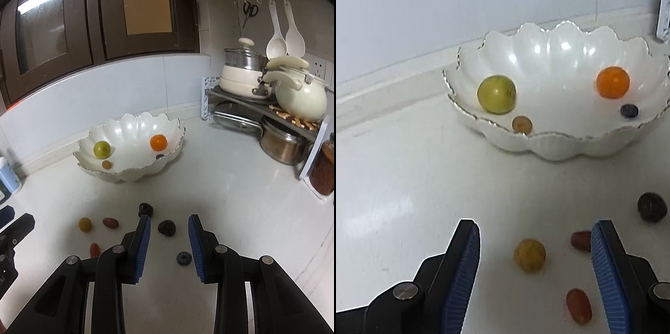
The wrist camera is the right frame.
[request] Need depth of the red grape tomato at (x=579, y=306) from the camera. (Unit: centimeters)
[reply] about 23 cm
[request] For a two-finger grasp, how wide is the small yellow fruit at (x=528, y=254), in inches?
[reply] about 1 in
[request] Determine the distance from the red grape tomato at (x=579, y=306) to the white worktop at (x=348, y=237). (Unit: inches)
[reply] about 9 in
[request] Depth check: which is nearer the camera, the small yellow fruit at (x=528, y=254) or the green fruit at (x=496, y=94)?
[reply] the small yellow fruit
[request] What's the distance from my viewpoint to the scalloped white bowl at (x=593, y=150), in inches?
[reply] about 13 in
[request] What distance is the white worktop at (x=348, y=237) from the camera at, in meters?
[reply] about 0.29 m
